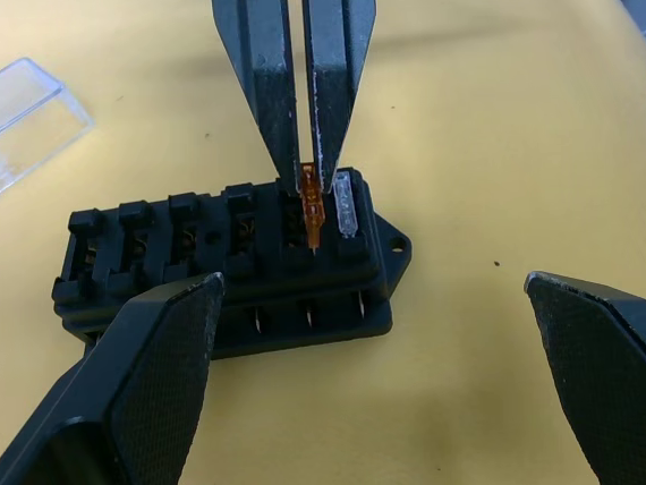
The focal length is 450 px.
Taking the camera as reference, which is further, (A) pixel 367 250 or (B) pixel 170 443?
(A) pixel 367 250

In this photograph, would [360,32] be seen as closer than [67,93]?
Yes

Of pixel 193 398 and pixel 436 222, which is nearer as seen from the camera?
pixel 193 398

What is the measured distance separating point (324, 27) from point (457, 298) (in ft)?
0.274

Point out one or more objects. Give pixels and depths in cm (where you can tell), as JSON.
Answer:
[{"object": "black fuse box", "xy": [230, 262], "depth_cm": 11.3}, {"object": "orange-brown fuse", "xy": [311, 213], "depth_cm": 10.6}, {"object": "clear cover", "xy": [22, 127]}, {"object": "seated grey fuse", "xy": [343, 204], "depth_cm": 11.9}]

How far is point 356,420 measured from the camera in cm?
11.9

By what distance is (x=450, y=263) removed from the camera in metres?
0.139

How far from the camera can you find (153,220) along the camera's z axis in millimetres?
130

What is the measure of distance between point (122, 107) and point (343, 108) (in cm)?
14.5

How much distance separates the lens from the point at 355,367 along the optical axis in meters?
0.128

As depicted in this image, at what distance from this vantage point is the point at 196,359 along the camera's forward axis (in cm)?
8.5

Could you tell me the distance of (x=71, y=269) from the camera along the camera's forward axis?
4.93 inches

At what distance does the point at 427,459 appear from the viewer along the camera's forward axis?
0.363 feet

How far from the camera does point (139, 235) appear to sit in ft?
0.423

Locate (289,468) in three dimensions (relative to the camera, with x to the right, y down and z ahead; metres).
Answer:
(-0.009, 0.059, 0.114)

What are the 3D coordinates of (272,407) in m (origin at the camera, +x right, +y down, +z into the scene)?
(-0.014, 0.046, 0.125)

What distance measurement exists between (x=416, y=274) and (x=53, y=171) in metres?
0.153

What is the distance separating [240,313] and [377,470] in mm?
55
